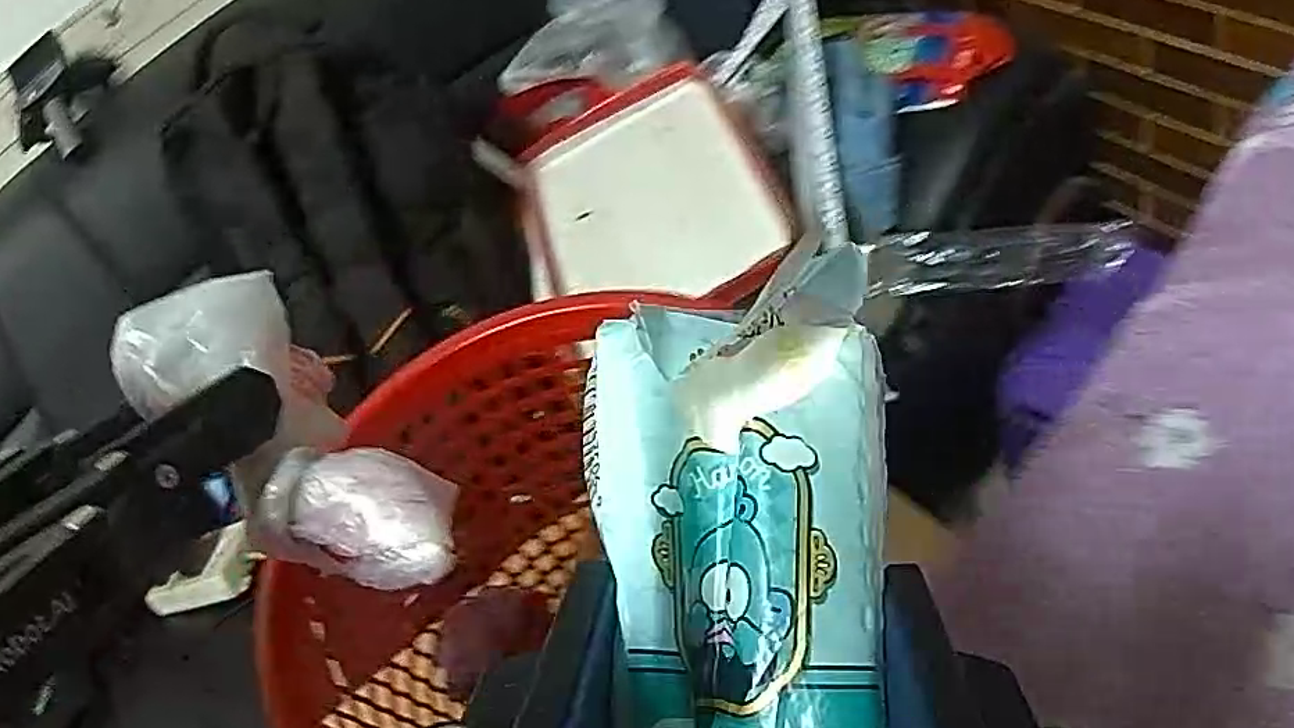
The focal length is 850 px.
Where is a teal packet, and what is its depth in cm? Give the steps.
Pixel: (736, 461)
Edges: (608, 557), (881, 550)
Size in pixels = √((881 − 608)² + (557 − 550)²) = 273 px
Physical size ≈ 3.5 cm
Distance = focal length × physical size ÷ size in pixels = 850 × 3.5 ÷ 273 = 10.9 cm
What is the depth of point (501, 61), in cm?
101.2
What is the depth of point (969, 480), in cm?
94.6
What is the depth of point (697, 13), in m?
0.975
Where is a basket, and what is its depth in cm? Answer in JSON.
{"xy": [489, 411], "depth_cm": 33.0}
